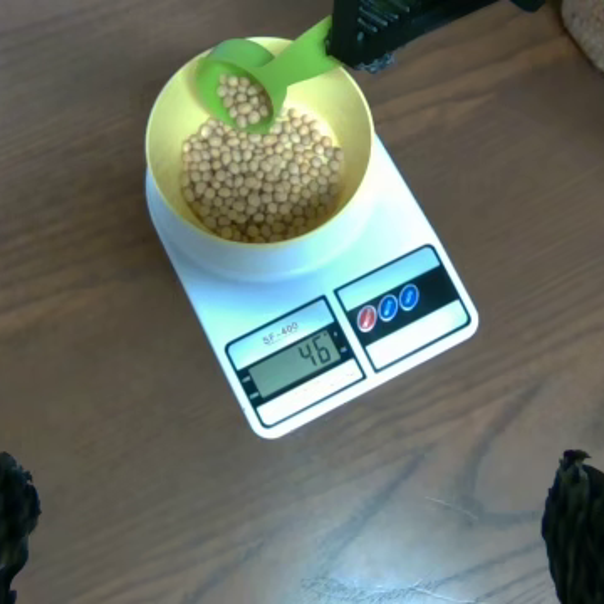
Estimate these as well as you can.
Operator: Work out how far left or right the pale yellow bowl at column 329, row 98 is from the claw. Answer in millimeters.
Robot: Around 20 millimeters right.
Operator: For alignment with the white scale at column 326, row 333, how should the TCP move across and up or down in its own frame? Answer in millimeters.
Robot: Shift 19 millimeters right and 87 millimeters down.
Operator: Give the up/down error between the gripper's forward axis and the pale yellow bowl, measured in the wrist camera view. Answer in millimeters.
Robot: Estimate: 40 millimeters up.
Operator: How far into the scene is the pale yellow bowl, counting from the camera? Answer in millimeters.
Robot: It's about 309 millimeters away.
